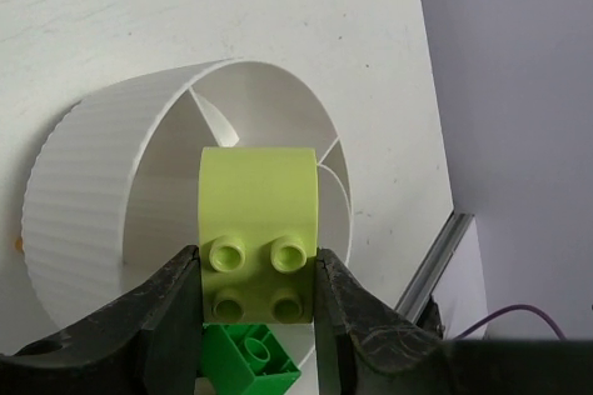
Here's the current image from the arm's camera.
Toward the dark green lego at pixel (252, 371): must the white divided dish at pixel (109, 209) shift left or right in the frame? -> right
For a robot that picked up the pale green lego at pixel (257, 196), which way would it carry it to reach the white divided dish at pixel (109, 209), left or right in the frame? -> left
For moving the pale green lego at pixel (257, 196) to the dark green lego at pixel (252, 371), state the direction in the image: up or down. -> down
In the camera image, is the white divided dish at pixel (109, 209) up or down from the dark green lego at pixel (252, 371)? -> up
